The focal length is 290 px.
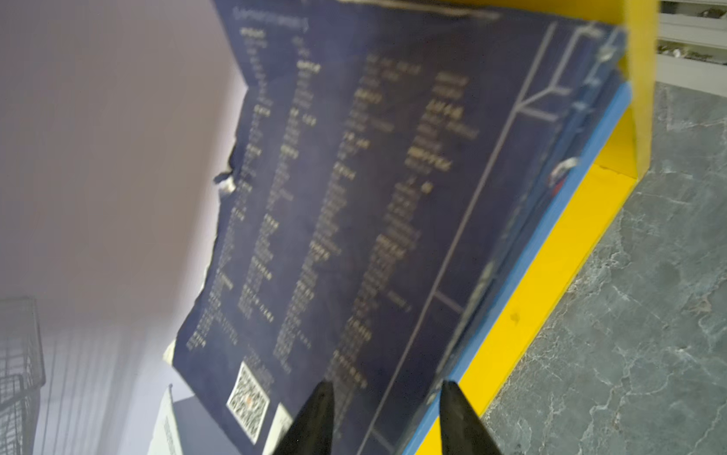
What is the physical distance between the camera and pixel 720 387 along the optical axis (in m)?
0.147

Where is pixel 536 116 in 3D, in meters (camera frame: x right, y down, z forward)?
(0.041, -0.025, 0.067)

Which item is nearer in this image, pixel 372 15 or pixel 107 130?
pixel 372 15

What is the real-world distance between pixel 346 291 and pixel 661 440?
220 mm

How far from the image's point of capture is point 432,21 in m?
0.083

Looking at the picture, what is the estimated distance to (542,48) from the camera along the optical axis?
0.217 ft

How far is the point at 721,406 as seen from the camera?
0.480 ft

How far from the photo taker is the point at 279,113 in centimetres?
12.5

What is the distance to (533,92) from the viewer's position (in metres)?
0.067

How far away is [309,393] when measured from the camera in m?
0.113

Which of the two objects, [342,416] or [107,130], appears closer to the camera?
[342,416]

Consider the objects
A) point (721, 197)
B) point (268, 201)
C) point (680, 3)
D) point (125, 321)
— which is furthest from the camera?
point (125, 321)

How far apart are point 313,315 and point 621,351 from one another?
205 mm

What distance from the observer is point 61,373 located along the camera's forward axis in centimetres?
40.7

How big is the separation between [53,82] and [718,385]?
52.4cm

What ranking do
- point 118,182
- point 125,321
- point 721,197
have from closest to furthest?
point 721,197 < point 118,182 < point 125,321

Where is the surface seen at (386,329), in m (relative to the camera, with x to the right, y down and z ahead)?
(0.008, 0.030, 0.092)

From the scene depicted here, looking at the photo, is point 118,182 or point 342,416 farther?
point 118,182

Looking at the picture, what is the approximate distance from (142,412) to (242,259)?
552 mm

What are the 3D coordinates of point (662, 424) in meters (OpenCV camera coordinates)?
(0.182, 0.112, 0.162)

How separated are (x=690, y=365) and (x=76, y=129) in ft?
1.676

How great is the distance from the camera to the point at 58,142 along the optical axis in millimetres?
298
